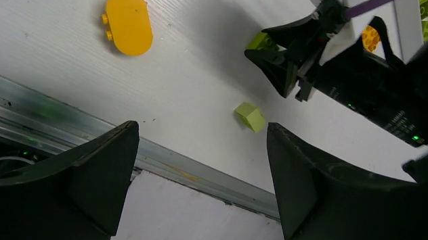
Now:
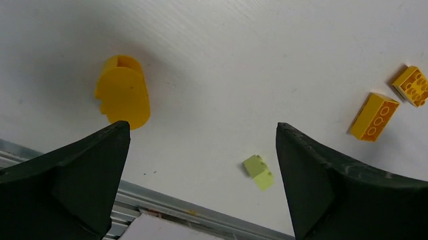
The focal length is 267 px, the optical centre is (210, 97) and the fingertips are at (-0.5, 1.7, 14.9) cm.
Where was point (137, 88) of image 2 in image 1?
[141, 12]
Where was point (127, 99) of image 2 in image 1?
[132, 23]
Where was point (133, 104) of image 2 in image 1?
[138, 29]
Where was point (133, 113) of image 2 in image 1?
[137, 39]
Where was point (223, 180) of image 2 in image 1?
[218, 130]
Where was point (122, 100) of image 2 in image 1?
[127, 24]
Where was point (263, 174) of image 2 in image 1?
[255, 113]
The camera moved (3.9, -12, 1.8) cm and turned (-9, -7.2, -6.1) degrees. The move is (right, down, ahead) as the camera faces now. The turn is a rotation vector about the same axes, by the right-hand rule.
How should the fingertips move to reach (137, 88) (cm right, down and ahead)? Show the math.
In image 1: (141, 12)
Lens distortion: small
Without the rotation = (141, 12) rotated by (9, 7.2, 6.1) degrees = (184, -40)
Disparity in y = -40 - 88 = -128 px
Pixels from centre = -40 - 97 = -137 px
Depth = (focal length * move down - pixels from centre * move ahead) / disparity = (267 * (-12) - (-137) * 1.8) / (-128) = (-3204 - (-246.6)) / (-128) = -2957.4 / (-128) = 23.1 cm
Right of the camera = (x - centre x) * depth / focal length = (137 - 210) * 23.1 / 267 = -6.3 cm
Down from the camera = (y - centre y) * depth / focal length = (88 - 97) * 23.1 / 267 = -0.8 cm
From the fingertips = (right, down, depth) - fingertips = (-6.3, -0.8, 23.1) - (-0.5, 1.7, 14.9) = (-5.8, -2.5, 8.2) cm
Between the fingers? no
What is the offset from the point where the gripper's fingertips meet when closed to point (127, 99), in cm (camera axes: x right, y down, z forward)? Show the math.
In image 1: (132, 23)
Lens distortion: small
Without the rotation = (132, 23) rotated by (9, 7.2, 6.1) degrees = (175, -28)
Disparity in y = -28 - 99 = -127 px
Pixels from centre = -28 - 97 = -125 px
Depth = (focal length * move down - pixels from centre * move ahead) / disparity = (267 * (-12) - (-125) * 1.8) / (-127) = (-3204 - (-225)) / (-127) = -2979 / (-127) = 23.5 cm
Right of the camera = (x - centre x) * depth / focal length = (127 - 210) * 23.5 / 267 = -7.3 cm
Down from the camera = (y - centre y) * depth / focal length = (99 - 97) * 23.5 / 267 = 0.2 cm
From the fingertips = (right, down, depth) - fingertips = (-7.3, 0.2, 23.5) - (-0.5, 1.7, 14.9) = (-6.8, -1.5, 8.6) cm
Between the fingers? no
